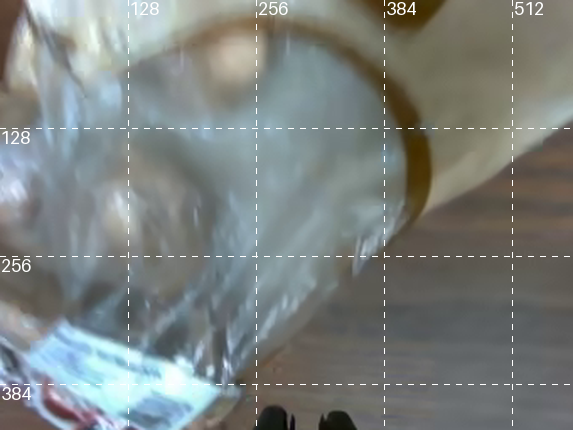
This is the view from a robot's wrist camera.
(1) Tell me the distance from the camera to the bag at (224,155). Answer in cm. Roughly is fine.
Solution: The depth is 15 cm.
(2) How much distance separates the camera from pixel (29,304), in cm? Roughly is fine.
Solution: I'd say 15 cm.
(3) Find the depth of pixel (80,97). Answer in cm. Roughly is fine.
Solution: I'd say 15 cm.
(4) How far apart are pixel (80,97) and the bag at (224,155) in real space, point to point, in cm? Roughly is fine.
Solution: Close to 4 cm.
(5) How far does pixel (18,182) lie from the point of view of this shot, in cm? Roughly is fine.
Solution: Looks like 15 cm.
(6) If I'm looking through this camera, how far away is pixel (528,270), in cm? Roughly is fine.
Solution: 15 cm.
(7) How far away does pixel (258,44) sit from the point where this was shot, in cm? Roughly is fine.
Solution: 14 cm or so.
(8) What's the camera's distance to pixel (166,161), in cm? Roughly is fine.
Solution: Depth: 15 cm.
